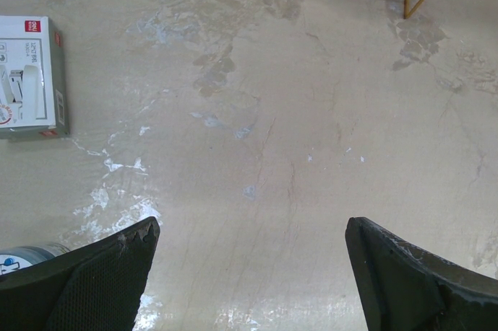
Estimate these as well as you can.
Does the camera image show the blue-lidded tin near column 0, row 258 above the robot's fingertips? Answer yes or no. No.
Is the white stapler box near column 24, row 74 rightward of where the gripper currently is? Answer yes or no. No.
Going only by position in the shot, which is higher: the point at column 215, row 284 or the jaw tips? The jaw tips.
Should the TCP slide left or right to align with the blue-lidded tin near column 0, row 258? left
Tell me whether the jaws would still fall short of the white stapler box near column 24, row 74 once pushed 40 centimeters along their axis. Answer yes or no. No.
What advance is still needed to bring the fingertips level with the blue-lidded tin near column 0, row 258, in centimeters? 2.5
